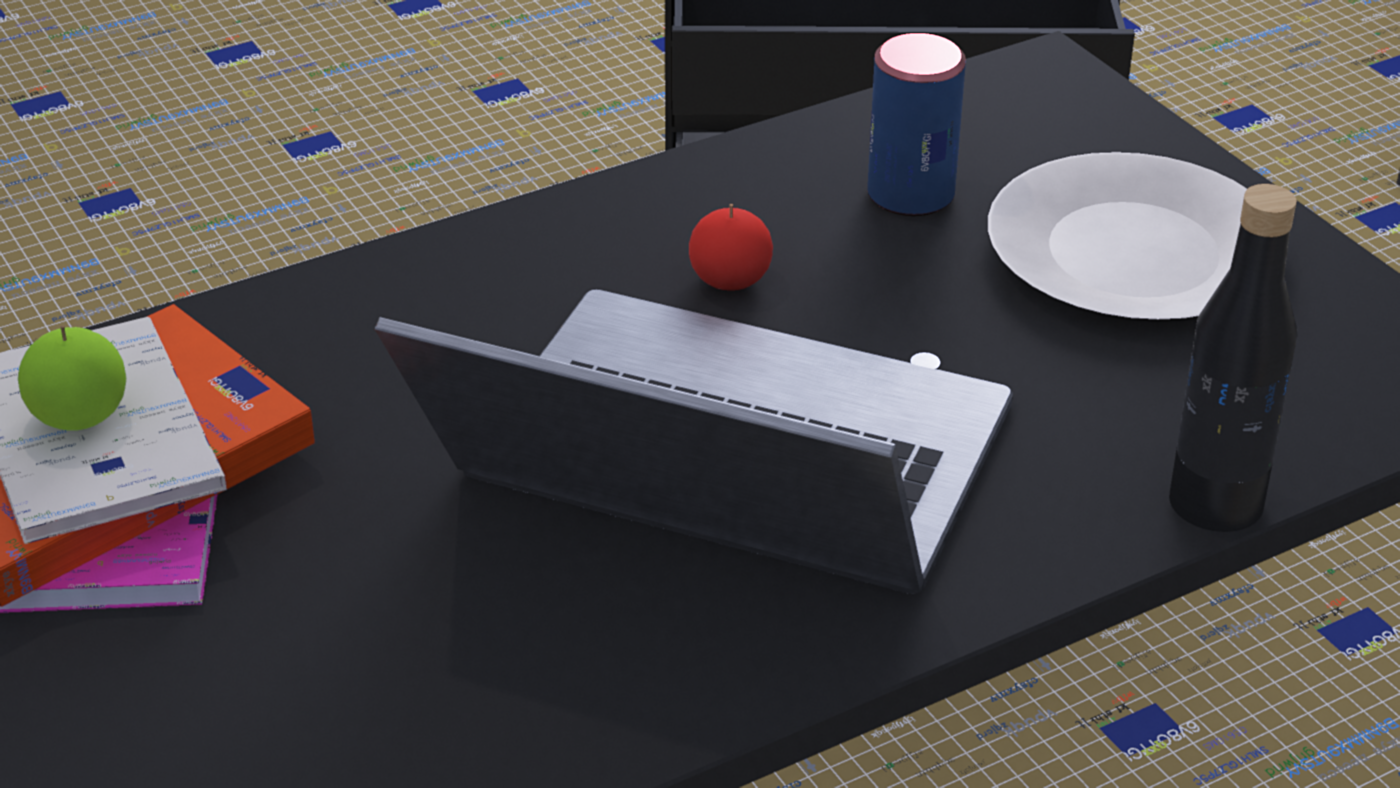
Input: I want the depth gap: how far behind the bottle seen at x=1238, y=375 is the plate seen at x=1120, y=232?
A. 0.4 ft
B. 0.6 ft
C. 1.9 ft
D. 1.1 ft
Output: D
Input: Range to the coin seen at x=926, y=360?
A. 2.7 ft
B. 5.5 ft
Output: B
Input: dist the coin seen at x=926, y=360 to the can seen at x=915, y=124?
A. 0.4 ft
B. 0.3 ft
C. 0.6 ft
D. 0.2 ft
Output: C
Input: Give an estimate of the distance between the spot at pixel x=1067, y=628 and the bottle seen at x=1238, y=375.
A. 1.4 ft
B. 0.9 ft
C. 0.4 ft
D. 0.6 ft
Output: D
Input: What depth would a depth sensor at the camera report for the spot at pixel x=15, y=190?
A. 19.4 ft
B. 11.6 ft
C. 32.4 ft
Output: B
